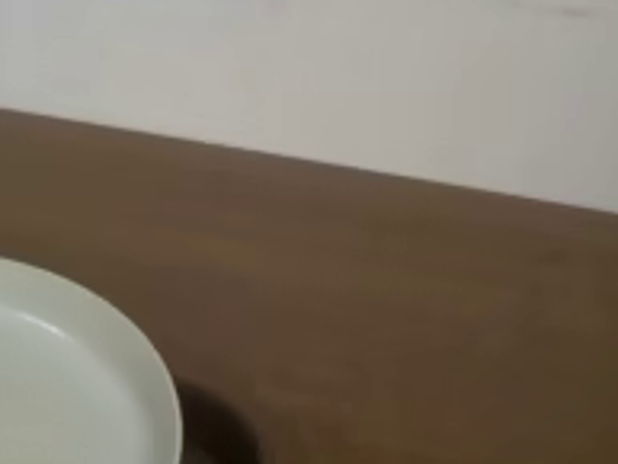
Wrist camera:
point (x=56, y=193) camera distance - 54.3 centimeters
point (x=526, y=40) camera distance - 58.5 centimeters
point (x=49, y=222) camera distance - 51.4 centimeters
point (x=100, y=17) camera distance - 60.3 centimeters
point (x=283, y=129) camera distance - 62.1 centimeters
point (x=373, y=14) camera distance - 58.7 centimeters
